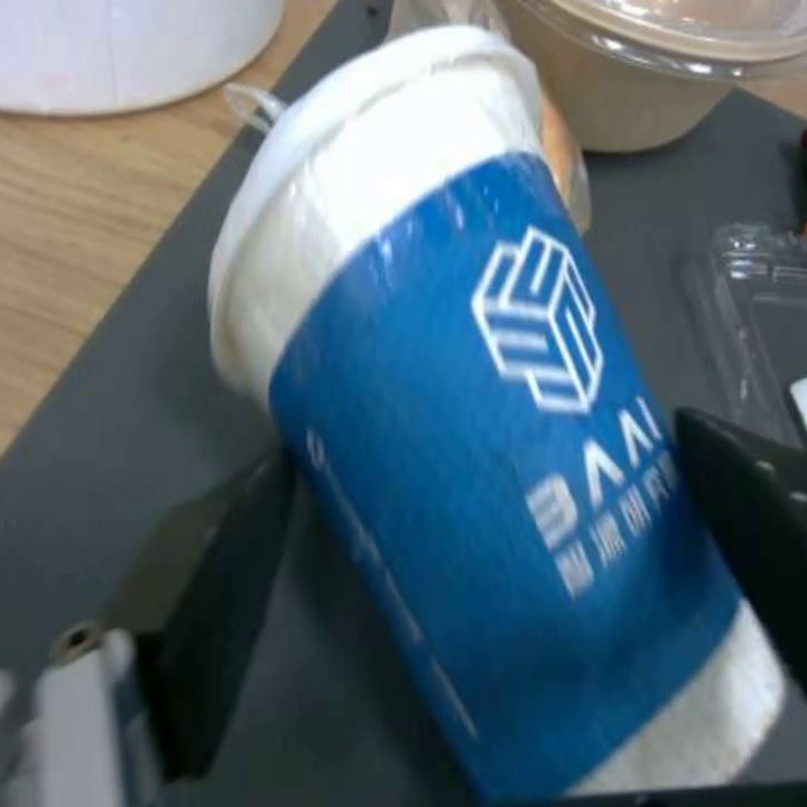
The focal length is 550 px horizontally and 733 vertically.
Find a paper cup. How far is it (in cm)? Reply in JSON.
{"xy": [493, 448], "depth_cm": 10.0}
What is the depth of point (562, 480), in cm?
10.1
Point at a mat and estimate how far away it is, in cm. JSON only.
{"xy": [66, 494], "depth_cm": 13.8}
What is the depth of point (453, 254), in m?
0.10
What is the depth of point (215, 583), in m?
0.09
